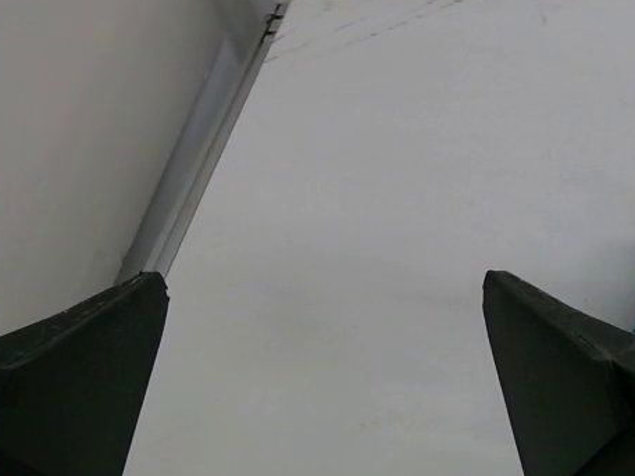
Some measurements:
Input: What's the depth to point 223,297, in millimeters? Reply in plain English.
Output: Point 223,297 sits 454 mm from the camera.
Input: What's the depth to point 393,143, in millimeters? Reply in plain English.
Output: The range from the camera to point 393,143 is 492 mm.
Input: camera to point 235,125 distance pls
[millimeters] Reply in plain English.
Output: Point 235,125 has a depth from the camera of 558 mm.
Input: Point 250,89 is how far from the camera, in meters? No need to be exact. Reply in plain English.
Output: Looking through the camera, point 250,89 is about 0.58 m away.
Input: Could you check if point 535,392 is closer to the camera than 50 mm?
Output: No
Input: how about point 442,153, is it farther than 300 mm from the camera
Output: Yes
